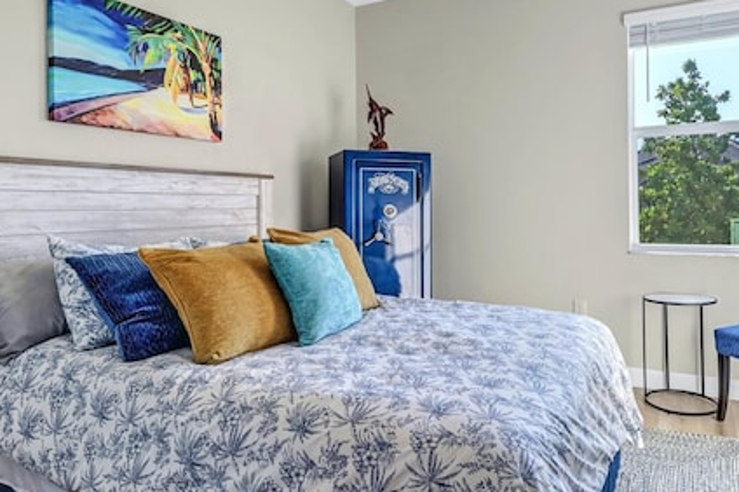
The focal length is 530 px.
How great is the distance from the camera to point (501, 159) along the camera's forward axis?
12.4 feet

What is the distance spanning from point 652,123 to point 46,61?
3369 millimetres

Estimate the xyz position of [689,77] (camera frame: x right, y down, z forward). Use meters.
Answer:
(2.07, -1.09, 3.21)

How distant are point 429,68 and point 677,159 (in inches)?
75.1

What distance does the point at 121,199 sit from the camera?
105 inches

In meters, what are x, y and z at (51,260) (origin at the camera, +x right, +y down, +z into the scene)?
(-1.22, 0.06, 2.22)

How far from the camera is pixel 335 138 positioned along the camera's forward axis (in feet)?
13.8

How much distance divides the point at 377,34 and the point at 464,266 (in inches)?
78.5

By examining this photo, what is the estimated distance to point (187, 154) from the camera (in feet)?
10.1

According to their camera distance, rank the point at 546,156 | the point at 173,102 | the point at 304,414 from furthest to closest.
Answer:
the point at 546,156, the point at 173,102, the point at 304,414

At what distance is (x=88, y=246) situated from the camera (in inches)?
91.0

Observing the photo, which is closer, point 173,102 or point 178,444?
point 178,444

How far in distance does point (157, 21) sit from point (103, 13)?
0.29 meters

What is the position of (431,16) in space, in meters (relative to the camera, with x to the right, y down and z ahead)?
(0.49, -1.75, 4.03)

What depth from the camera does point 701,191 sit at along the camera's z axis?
3202 millimetres

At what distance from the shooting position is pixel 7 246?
227 cm

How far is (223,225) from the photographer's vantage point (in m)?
3.19

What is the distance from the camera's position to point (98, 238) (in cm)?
257

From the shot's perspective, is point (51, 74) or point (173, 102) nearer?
point (51, 74)

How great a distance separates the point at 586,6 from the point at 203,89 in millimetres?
2520

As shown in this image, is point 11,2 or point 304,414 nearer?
point 304,414

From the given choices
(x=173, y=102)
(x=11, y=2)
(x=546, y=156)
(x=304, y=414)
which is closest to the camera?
(x=304, y=414)

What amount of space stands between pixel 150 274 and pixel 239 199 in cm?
131
